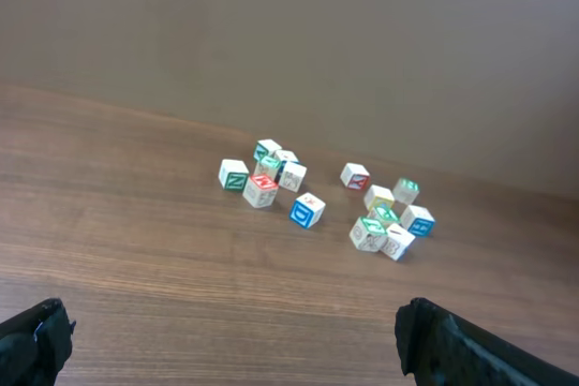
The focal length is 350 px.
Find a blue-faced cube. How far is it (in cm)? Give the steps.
Location: (308, 205)
Edge pixels: (298, 223), (316, 197)
Span in pixels = √((316 - 298)² + (223 - 197)²) = 32 px
Real span ≈ 4.1 cm
Depth = focal length × real span / span in pixels = 350 × 4.1 / 32 = 44.8 cm
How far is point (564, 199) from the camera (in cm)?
75.8
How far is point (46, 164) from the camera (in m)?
0.41
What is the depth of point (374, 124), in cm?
64.1
